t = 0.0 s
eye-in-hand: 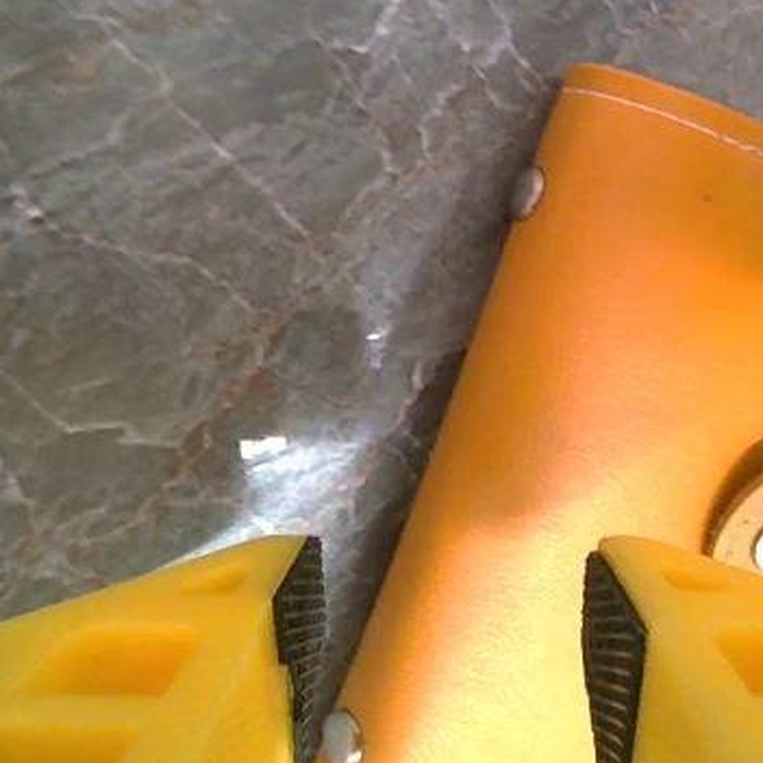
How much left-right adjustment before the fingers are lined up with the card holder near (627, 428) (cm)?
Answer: 2.2 centimeters to the right
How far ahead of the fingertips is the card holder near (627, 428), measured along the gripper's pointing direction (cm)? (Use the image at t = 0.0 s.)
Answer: ~1.7 centimeters
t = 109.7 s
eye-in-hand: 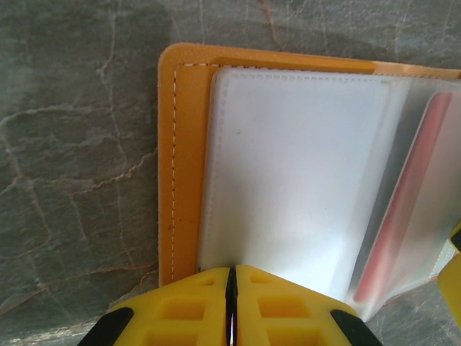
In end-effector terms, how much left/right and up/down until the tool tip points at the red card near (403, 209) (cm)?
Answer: 6.6 centimeters to the right / 1.3 centimeters up
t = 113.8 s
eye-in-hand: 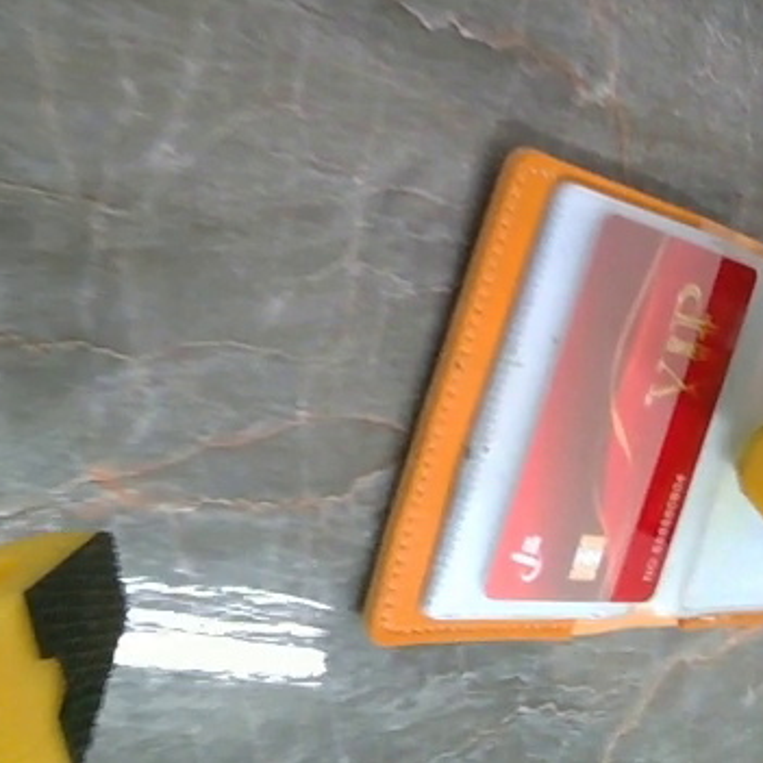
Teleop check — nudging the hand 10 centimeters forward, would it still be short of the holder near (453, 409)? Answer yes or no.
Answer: No
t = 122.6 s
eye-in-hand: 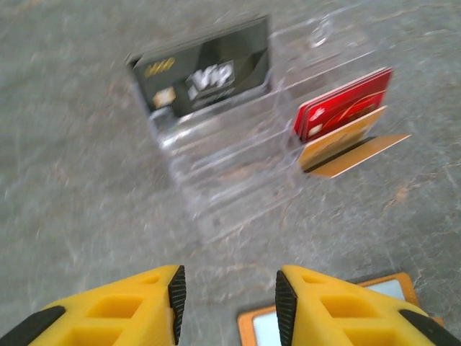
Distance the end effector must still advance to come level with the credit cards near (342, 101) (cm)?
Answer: ~15.5 centimeters
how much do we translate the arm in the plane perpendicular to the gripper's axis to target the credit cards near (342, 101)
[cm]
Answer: 8.6 centimeters to the right / 2.7 centimeters up
